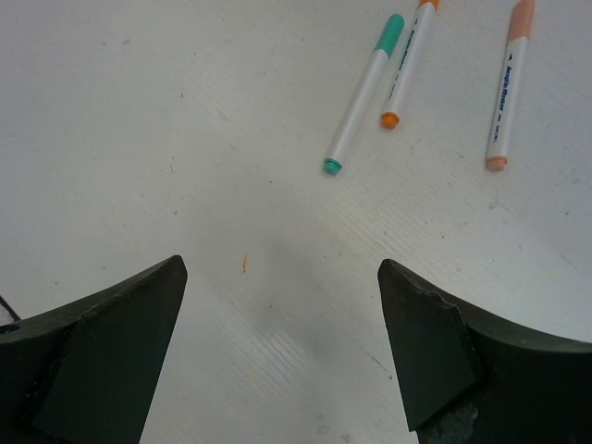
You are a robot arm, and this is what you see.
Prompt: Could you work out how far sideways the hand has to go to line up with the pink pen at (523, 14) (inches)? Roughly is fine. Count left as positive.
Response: -6

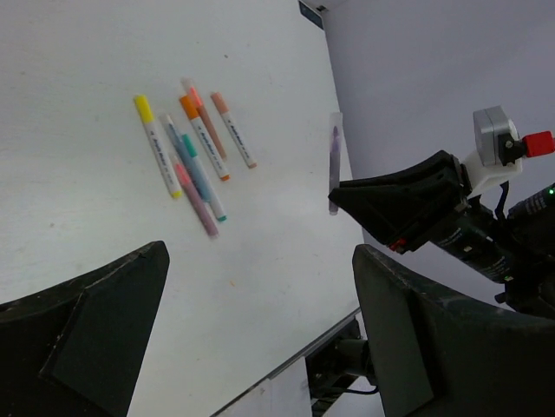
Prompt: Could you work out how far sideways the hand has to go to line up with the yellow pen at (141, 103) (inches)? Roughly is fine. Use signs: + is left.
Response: +6

